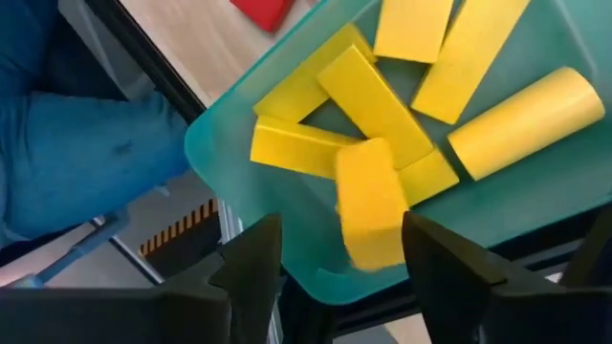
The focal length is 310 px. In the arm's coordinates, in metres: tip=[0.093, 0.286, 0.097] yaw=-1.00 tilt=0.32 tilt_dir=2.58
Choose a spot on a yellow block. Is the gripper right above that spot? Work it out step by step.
Yellow block: pixel (368, 206)
Spot straight below the gripper: (364, 165)
Error right in the picture: about 0.005 m
Error up in the picture: about -0.009 m
Picture right, in the arm's axes = (cos(yaw), sin(yaw)) = (cos(-1.00), sin(-1.00)) = (0.540, -0.841)
Picture up, in the arm's axes = (-sin(yaw), cos(yaw)) = (0.841, 0.540)
Move = error right * picture right + error up * picture up = 0.005 * (0.540, -0.841) + (-0.009) * (0.841, 0.540) = (-0.005, -0.009) m
Goal = tip + move = (0.093, 0.286) + (-0.005, -0.009) = (0.088, 0.277) m
Length of the move = sqrt((-0.005)^2 + (-0.009)^2) = 0.010 m
Lined up (within 0.02 m)? 0.010 < 0.02, so yes
